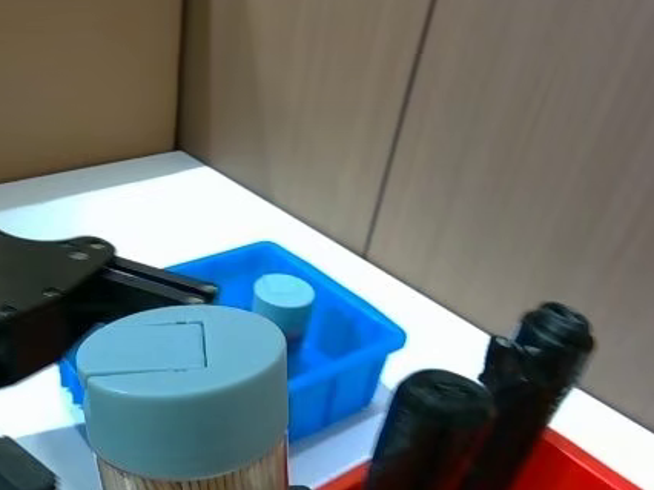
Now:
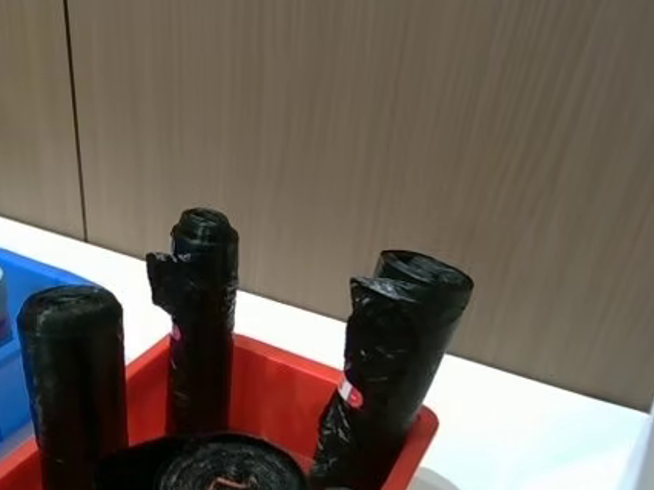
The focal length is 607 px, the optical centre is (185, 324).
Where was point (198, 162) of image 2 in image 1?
[519, 219]
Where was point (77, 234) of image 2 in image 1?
[356, 248]
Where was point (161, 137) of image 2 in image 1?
[485, 184]
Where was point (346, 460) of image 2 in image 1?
out of view
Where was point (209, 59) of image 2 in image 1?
[572, 121]
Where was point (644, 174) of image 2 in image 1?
out of view
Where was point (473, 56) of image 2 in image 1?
out of view
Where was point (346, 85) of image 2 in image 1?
out of view
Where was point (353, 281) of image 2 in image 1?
out of view
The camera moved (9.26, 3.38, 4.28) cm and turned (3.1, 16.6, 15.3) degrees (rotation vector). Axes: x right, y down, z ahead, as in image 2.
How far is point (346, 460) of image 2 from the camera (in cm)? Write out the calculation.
Match in image 1: out of view, so can't triangulate
Depth by eye ≈ 32.6 cm
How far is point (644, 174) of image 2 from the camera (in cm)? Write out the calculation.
Match in image 1: out of view, so can't triangulate
Depth by eye ≈ 39.0 cm
